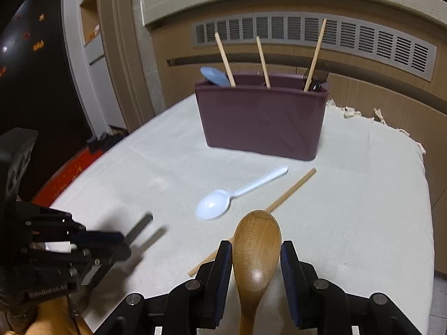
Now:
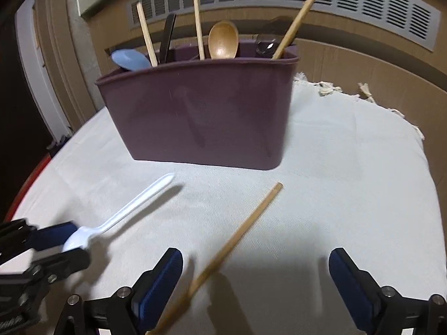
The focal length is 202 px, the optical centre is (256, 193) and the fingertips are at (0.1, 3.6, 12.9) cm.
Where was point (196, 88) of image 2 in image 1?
[264, 104]
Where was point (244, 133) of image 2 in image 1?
[293, 135]
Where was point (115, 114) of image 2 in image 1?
[202, 113]
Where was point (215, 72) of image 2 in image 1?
[280, 96]
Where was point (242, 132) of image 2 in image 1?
[292, 134]
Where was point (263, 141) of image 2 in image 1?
[304, 143]
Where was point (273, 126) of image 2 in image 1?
[312, 135]
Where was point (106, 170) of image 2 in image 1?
[184, 151]
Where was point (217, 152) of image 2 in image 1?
[272, 147]
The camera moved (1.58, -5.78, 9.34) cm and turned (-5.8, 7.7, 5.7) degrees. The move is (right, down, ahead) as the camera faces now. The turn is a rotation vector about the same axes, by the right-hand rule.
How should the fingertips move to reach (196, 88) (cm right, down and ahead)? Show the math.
Same point in image 1: (264, 104)
Lens distortion: too large to triangulate
Depth by eye ≈ 12.7 cm
Right of the camera ≈ -4.3 cm
Down from the camera ≈ -7.6 cm
Offset = (right, down, depth) - fingertips = (-4.3, -7.6, 12.7) - (0.1, 3.6, 12.9) = (-4.4, -11.2, -0.2) cm
If I closed now, would that point be between the fingertips? no
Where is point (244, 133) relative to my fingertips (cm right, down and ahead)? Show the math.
Same point in image 1: (293, 135)
Lens distortion: too large to triangulate
Depth by eye ≈ 15.7 cm
Right of the camera ≈ -1.0 cm
Down from the camera ≈ -4.8 cm
Offset = (right, down, depth) - fingertips = (-1.0, -4.8, 15.7) - (0.1, 3.6, 12.9) = (-1.1, -8.4, 2.8) cm
If I closed now, would that point be between the fingertips? no
